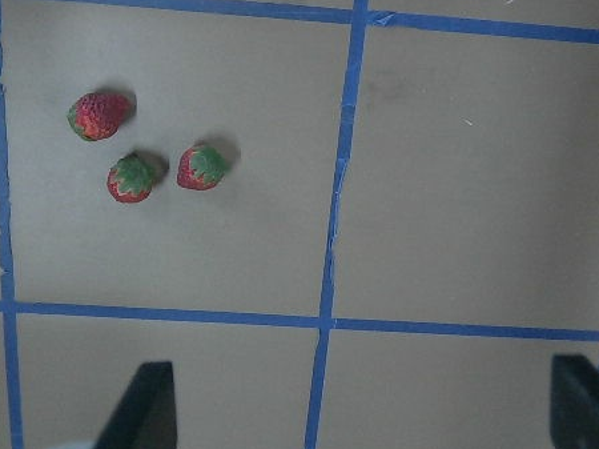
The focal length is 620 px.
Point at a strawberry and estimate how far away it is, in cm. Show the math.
Location: (201, 168)
Edge pixels: (182, 186), (216, 152)
Span in pixels = √((216 − 182)² + (186 − 152)²) = 48 px
Physical span ≈ 3.3 cm
Distance from the camera = focal length × physical span ÷ span in pixels = 620 × 3.3 ÷ 48 = 42.6 cm
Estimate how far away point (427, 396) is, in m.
0.510
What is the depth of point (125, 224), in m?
0.455
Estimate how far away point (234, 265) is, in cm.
46.9
